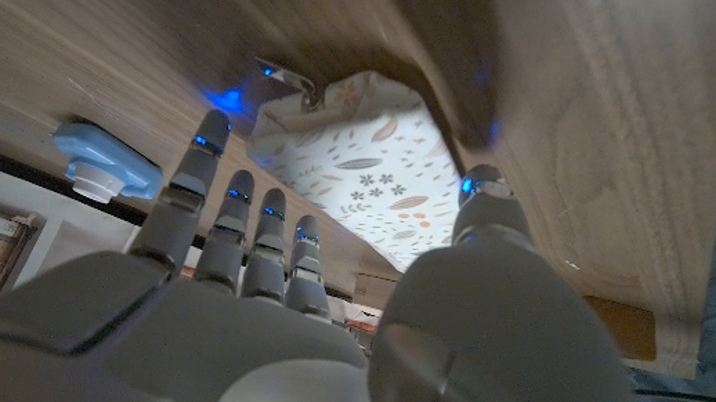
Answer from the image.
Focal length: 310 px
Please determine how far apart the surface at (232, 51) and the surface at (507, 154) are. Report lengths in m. 0.127
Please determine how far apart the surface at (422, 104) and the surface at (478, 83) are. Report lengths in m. 0.021
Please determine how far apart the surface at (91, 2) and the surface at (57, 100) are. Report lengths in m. 0.143
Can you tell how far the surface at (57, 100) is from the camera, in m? 0.208
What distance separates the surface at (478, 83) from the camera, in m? 0.117
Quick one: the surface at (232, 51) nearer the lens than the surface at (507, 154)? yes
